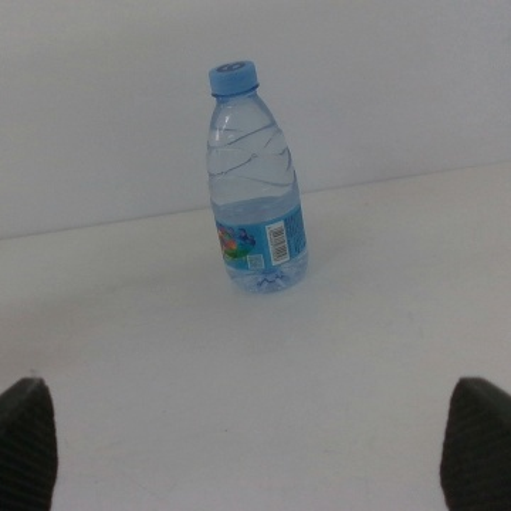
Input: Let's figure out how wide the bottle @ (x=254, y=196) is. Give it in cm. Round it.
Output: 6 cm.
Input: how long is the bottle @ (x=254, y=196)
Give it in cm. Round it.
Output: 17 cm.
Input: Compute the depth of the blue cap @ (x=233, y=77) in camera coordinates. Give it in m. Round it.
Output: 0.43 m.
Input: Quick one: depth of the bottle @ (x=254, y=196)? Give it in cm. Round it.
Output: 45 cm.
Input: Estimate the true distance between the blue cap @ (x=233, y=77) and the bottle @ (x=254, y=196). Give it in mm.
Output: 83 mm.
